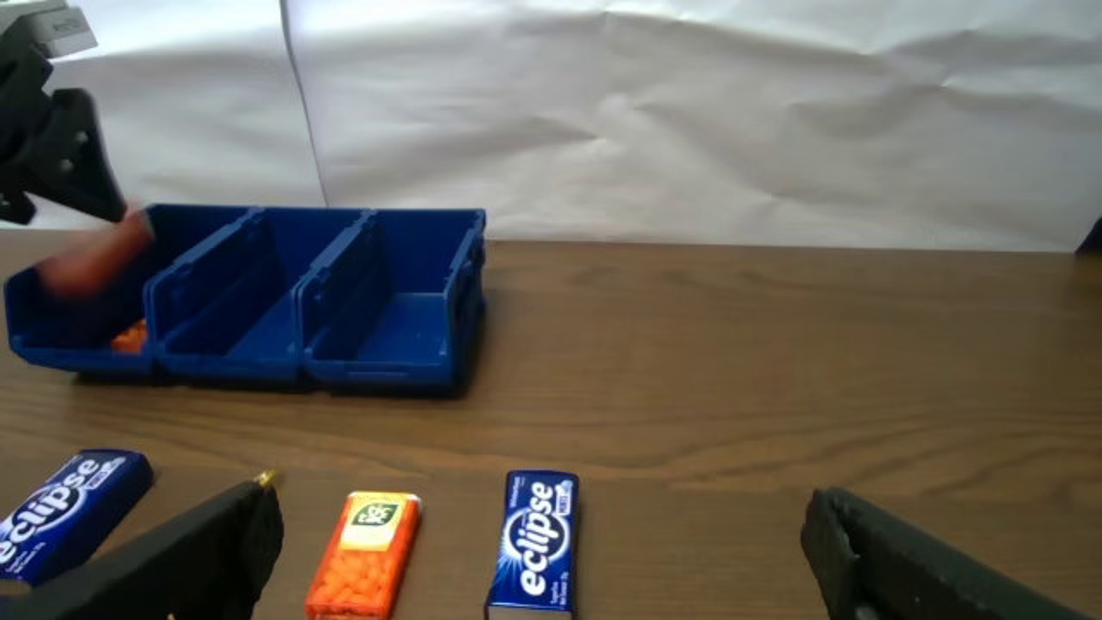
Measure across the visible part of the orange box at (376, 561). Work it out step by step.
Physical span ≈ 3.7 cm
Opposite edges: (330, 547), (404, 570)
Apparent span = √((404 − 330)² + (570 − 547)²) = 77 px
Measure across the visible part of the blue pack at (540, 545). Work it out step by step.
Physical span ≈ 3.4 cm
Opposite edges: (500, 544), (576, 546)
Apparent span = √((576 − 500)² + (546 − 544)²) = 76 px
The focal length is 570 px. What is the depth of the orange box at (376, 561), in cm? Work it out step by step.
Distance = focal length × physical span ÷ apparent span = 570 × 3.7 ÷ 77 = 27.4 cm
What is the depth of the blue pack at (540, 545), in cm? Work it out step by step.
Distance = focal length × physical span ÷ apparent span = 570 × 3.4 ÷ 76 = 25.5 cm
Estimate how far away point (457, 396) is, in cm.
39.3
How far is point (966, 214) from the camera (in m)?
0.58
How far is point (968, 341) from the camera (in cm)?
45.5
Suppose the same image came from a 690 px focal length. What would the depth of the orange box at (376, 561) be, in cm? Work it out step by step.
Distance = focal length × physical span ÷ apparent span = 690 × 3.7 ÷ 77 = 33.2 cm
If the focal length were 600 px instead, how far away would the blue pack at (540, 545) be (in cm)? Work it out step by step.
Distance = focal length × physical span ÷ apparent span = 600 × 3.4 ÷ 76 = 26.8 cm
